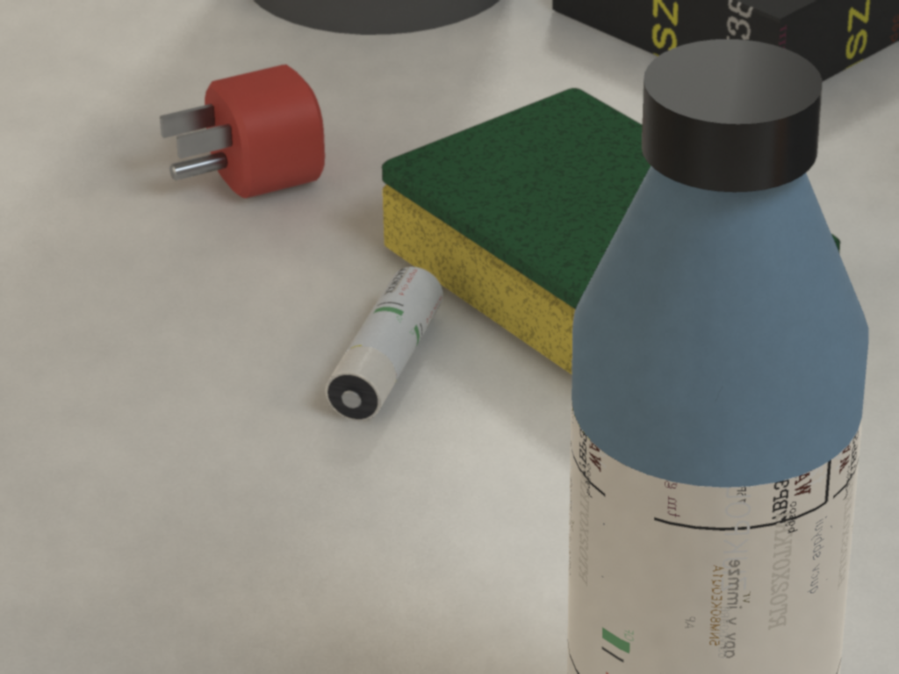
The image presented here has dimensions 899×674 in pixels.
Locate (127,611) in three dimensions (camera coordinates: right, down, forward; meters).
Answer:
(-0.071, 0.061, 0.592)

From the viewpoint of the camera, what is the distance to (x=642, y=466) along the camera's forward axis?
1.537 feet

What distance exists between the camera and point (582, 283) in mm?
652

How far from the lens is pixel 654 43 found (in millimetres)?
804

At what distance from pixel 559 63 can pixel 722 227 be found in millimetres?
359

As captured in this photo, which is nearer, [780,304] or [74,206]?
[780,304]

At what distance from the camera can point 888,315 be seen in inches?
27.03

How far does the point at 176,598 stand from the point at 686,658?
0.15 m

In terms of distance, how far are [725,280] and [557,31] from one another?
1.241 feet

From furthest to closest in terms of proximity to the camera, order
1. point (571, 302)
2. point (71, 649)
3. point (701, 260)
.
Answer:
1. point (571, 302)
2. point (71, 649)
3. point (701, 260)

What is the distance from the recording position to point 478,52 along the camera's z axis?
81.0cm

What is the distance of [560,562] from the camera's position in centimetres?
60.4

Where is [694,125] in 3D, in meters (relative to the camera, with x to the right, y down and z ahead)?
(0.040, -0.035, 0.441)

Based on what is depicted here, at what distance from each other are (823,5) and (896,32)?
4.3 centimetres

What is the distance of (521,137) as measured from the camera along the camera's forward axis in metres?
0.71

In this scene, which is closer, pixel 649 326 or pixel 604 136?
pixel 649 326

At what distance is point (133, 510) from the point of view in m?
0.62
